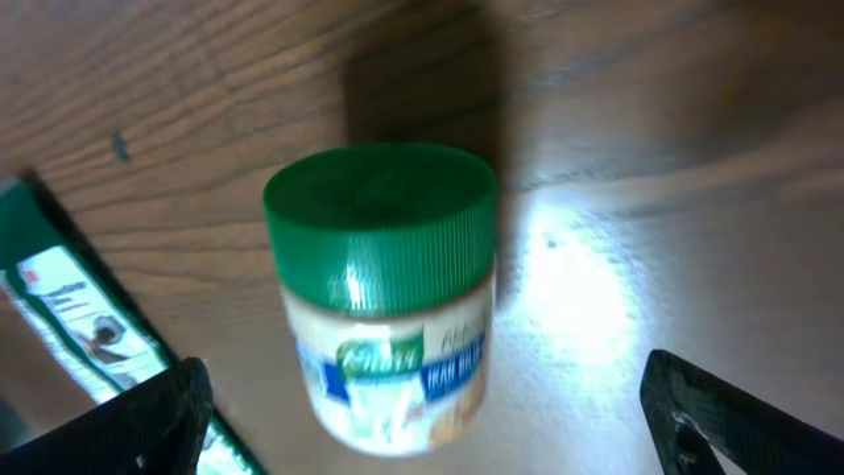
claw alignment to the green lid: left 1.0 centimeters, up 3.3 centimeters
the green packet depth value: 27.6 centimeters
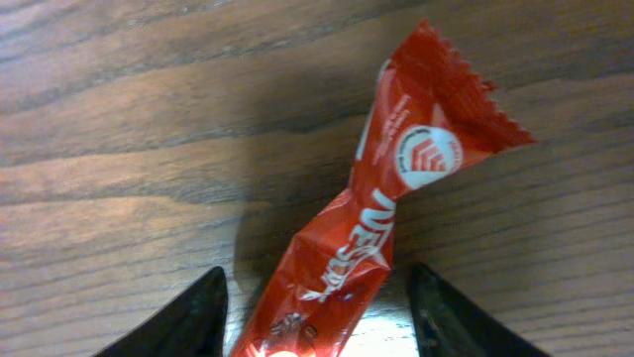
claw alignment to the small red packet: right 2.6 centimeters, up 5.3 centimeters
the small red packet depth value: 6.6 centimeters
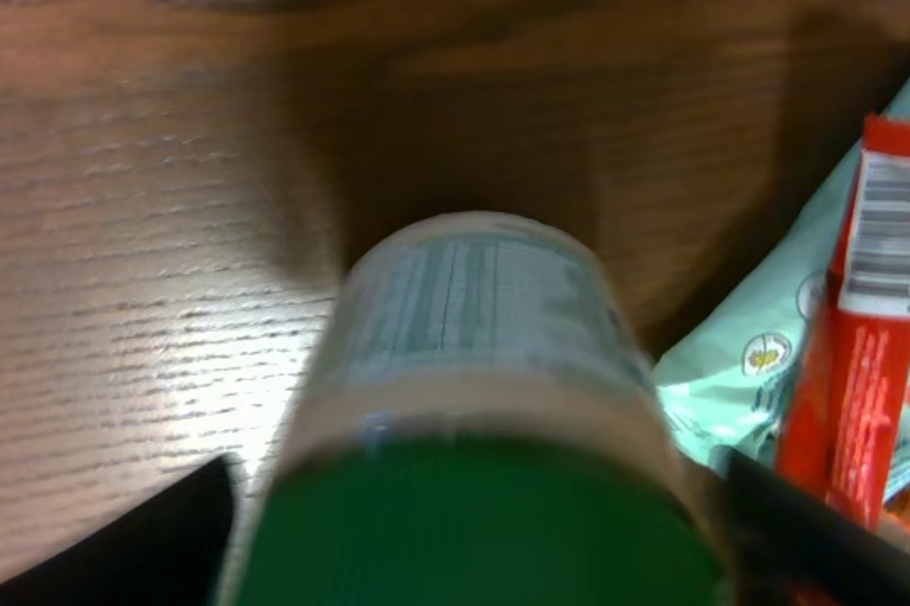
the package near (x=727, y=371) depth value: 13.5 centimeters
